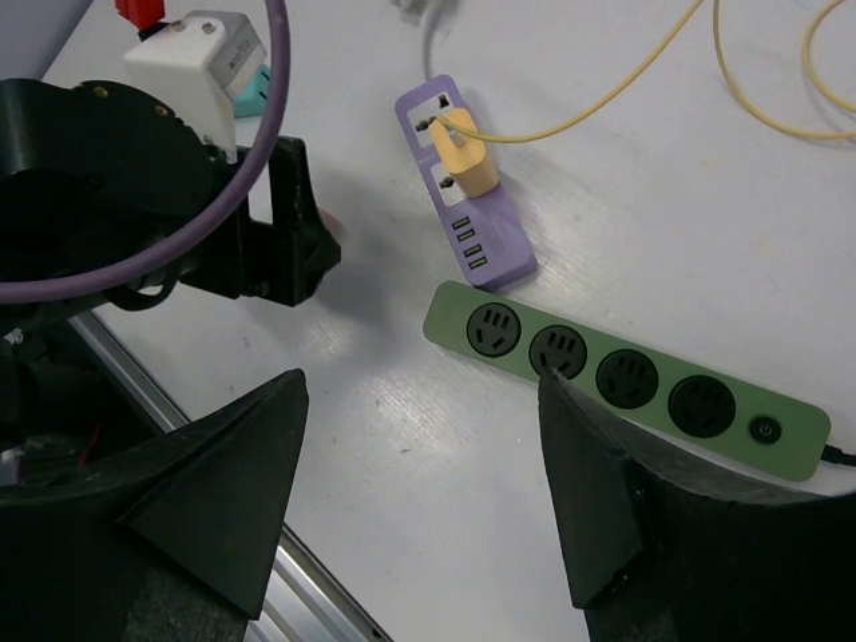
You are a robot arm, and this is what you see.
> To get the green power strip near (751, 424) sliding away from the yellow plug, which side of it do I hit, right or left, camera view?
1: right
2: left
2: left
> If the yellow plug were nudged slightly rightward in the image, would it get farther sideways from the green power strip near (751, 424)?
1: no
2: yes
1: no
> Would a line sliding down from the top of the photo reach the green power strip near (751, 424) before the yellow plug?
1: no
2: yes
1: no
> If the photo were a map with north at the top, would the green power strip near (751, 424) be south of the yellow plug?
1: no
2: yes
2: yes
